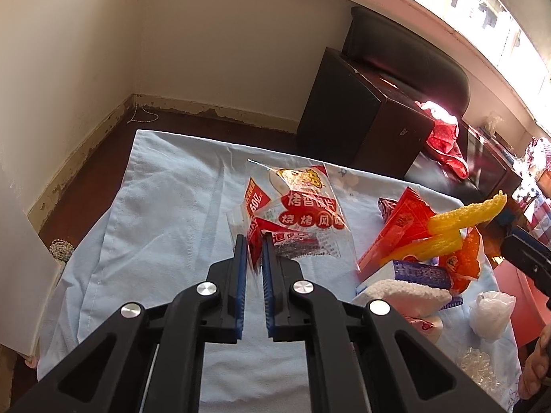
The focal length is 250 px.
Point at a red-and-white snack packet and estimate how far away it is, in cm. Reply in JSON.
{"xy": [291, 203], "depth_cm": 11.6}
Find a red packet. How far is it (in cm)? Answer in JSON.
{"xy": [406, 225], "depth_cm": 19.0}
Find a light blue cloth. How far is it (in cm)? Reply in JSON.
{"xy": [160, 235], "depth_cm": 19.0}
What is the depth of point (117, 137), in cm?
102.4
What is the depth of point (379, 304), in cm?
6.4
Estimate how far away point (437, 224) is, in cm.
16.2
